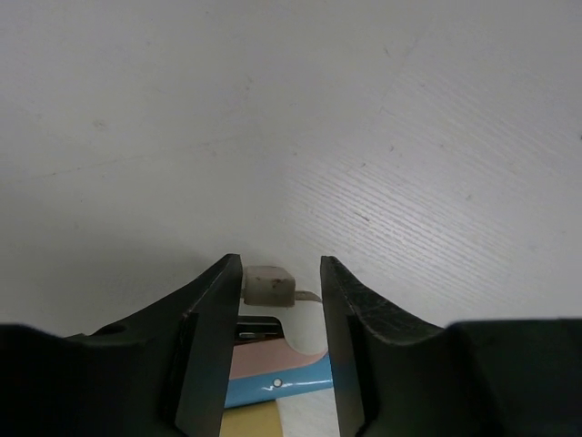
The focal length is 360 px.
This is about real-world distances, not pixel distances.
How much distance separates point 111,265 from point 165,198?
0.145 feet

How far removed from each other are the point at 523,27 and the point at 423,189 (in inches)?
4.93

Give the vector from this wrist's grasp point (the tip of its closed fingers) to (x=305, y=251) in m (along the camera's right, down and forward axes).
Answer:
(0.012, -0.001, 0.048)

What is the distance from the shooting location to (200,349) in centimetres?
8.3

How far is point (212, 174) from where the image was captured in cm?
19.4

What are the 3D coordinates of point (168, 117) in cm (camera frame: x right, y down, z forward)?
(-6.8, -5.8, 19.3)

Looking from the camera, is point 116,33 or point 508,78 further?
point 508,78

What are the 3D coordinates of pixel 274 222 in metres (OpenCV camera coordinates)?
(-0.011, -0.001, 0.197)

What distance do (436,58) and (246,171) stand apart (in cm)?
13.4

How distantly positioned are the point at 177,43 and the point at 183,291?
15.6cm

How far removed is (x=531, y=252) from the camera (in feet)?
0.701

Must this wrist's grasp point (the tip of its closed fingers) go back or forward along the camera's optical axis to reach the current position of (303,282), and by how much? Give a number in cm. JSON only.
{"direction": "forward", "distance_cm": 4.7}

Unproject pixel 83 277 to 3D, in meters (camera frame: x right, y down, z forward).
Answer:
(-0.109, 0.028, 0.183)

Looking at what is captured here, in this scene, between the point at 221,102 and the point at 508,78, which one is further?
the point at 508,78

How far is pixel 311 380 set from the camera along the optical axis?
0.183 m

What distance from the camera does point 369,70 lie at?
0.683 feet

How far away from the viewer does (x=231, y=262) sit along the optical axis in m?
0.131

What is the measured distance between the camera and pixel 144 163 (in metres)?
0.190

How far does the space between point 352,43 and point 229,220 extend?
12.6 centimetres

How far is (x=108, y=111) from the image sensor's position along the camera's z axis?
190mm

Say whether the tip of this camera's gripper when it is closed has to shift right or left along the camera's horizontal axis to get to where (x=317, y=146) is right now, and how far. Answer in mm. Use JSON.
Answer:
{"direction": "right", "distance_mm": 20}

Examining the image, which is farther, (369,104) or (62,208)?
(369,104)

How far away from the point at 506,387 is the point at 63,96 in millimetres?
226

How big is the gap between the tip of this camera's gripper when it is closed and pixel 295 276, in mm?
49

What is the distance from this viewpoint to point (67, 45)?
0.189m
